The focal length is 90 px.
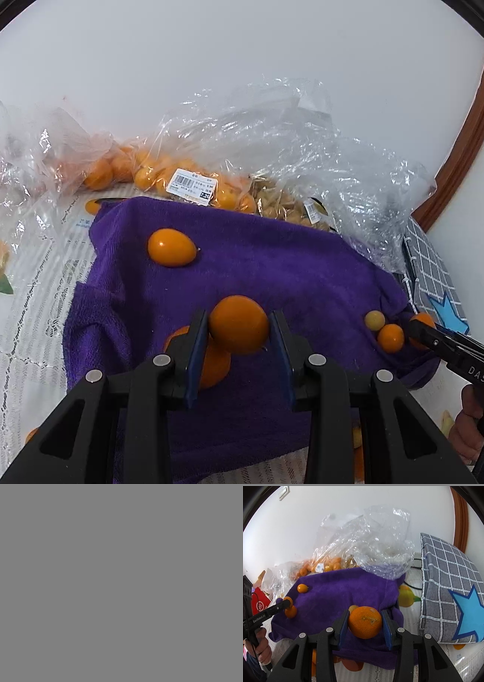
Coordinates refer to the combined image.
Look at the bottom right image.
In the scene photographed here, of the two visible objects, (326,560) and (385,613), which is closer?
(385,613)

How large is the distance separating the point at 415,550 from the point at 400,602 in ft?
0.964

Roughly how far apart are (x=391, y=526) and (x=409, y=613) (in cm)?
18.6

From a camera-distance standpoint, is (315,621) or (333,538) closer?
(315,621)

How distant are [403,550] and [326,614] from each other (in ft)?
0.768

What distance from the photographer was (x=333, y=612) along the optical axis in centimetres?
19.4

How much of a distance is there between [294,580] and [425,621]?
49.0 cm

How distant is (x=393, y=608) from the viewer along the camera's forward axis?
5.99 inches

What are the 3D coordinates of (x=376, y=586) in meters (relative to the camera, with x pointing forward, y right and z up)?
(0.226, 0.029, 0.006)

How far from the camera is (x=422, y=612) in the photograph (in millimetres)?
138

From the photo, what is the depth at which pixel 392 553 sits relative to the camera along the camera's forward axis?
221 millimetres

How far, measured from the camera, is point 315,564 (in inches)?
14.38

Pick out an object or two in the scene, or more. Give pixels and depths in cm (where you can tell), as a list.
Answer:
- blue star (467, 611)
- orange (365, 622): 9.3 cm

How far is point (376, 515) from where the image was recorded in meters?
0.148

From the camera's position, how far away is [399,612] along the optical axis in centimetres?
13.1

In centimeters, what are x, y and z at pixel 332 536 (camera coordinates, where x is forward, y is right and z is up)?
(32.6, -13.8, 21.6)

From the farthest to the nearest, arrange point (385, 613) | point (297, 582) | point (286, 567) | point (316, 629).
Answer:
point (286, 567)
point (297, 582)
point (316, 629)
point (385, 613)

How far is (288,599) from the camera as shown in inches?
6.74
